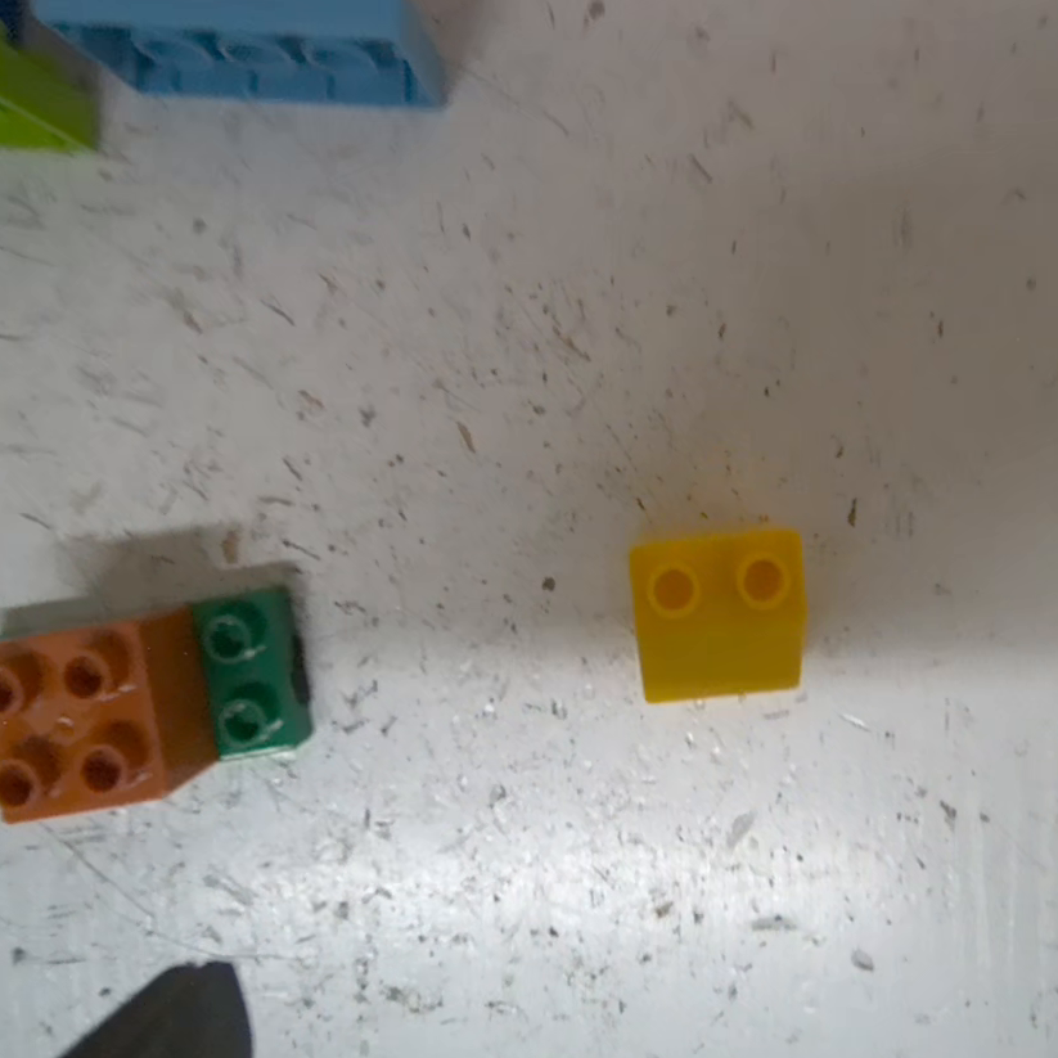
To crop away whatever lies beyond the yellow brick located at (716,616), on the side opposite the orange brick located at (80,715), which edge of the image would you trim, right or left?
right

If the orange brick located at (80,715) and the green brick located at (253,680) were packed in a box in reverse order from how the photo shows them, which side would the orange brick located at (80,715) be on, right or left?
right

If a laser pointer's dot moved from the green brick located at (253,680) to the yellow brick located at (716,616) on a screen displaying this picture, would it travel right or left?
right

